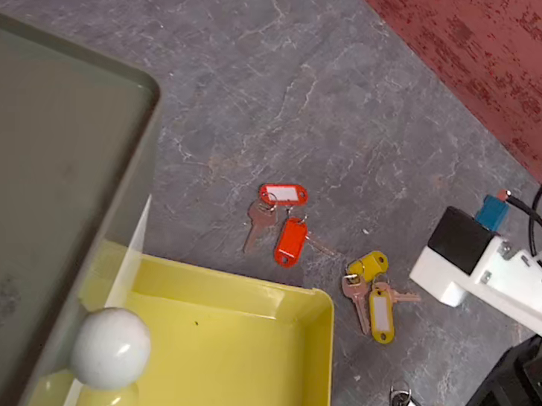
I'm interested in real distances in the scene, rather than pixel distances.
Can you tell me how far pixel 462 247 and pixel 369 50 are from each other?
44.0 centimetres

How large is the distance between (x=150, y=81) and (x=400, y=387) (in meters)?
0.32

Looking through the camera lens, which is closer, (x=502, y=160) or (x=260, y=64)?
(x=260, y=64)

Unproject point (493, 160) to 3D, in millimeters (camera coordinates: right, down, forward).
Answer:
(290, -51, 612)

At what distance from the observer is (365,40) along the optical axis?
65.8 cm

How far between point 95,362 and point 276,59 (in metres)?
0.45

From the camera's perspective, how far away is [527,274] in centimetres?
25.0

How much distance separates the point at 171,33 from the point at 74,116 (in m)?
0.37

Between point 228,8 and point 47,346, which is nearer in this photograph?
point 47,346

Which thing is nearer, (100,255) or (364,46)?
(100,255)

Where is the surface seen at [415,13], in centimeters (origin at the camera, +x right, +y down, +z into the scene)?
(21.4, -26.0, 71.8)

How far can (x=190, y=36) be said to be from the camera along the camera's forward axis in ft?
1.85

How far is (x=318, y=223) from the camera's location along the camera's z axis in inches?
19.06

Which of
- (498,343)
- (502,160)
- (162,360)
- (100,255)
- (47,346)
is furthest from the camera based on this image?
(502,160)

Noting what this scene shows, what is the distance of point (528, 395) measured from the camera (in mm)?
214

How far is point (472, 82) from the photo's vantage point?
0.70m

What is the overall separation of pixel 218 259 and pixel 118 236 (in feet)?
0.74

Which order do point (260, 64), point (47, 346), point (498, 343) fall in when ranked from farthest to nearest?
point (260, 64) → point (498, 343) → point (47, 346)

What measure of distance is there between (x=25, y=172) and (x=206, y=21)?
422 mm

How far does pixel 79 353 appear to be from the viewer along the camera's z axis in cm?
19.1

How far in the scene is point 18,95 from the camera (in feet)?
0.71

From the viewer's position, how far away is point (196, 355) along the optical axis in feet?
1.27

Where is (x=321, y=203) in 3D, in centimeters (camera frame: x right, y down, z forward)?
(5.3, 0.1, 49.8)
